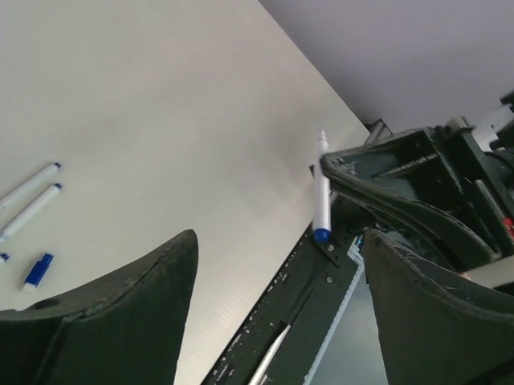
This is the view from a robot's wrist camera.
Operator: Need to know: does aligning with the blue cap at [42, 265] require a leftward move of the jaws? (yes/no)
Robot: yes
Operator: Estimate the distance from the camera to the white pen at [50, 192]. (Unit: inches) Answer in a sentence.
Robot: The white pen at [50, 192] sits 15.2 inches from the camera.
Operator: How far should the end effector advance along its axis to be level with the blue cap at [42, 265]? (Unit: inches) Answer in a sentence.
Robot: The remaining forward travel before the fingers are even with the blue cap at [42, 265] is 3.4 inches.
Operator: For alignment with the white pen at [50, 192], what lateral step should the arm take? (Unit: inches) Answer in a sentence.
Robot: Taken left-right from the claw, the white pen at [50, 192] is located 10.2 inches to the left.
